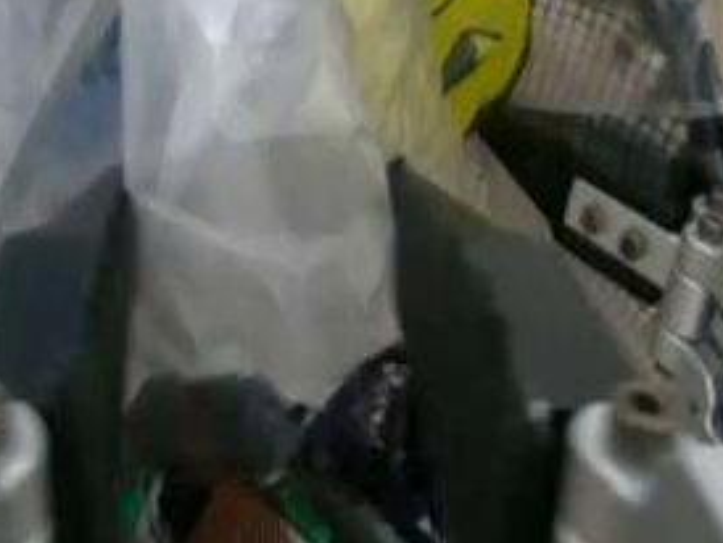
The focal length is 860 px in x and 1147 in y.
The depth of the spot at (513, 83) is 23 centimeters.
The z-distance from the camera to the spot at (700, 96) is 21 centimeters.
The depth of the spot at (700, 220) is 20 centimeters.
